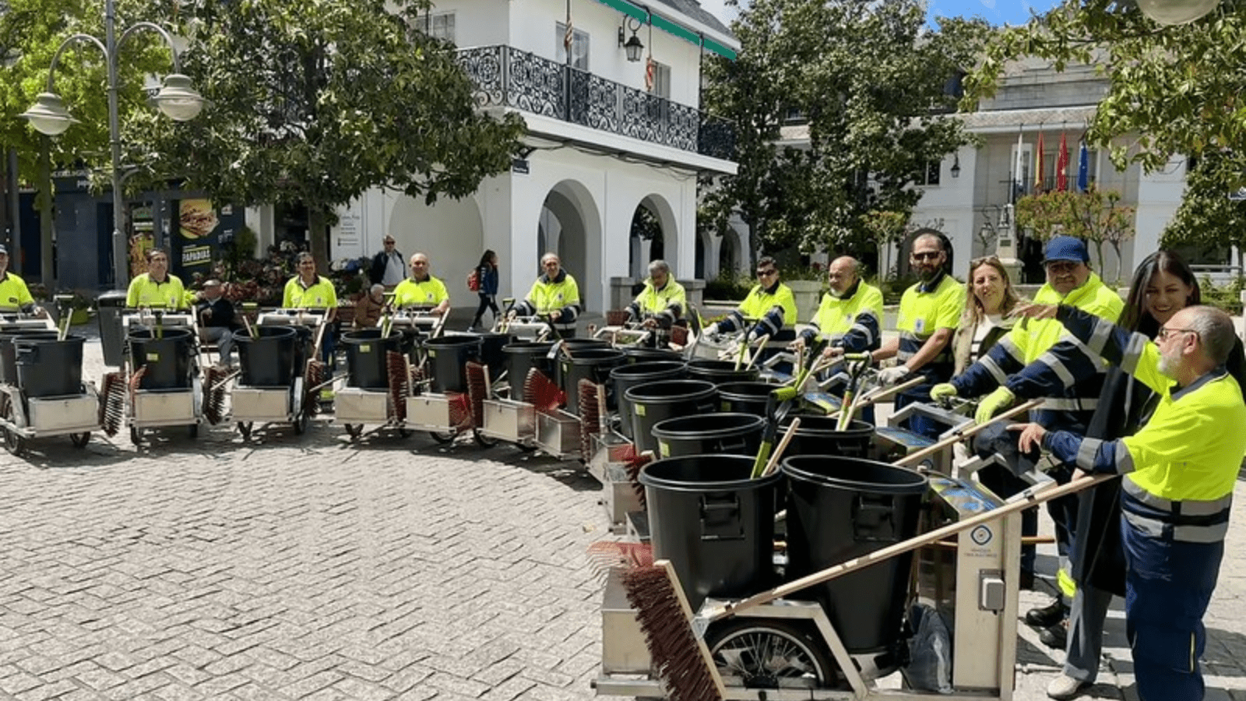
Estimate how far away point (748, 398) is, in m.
5.23
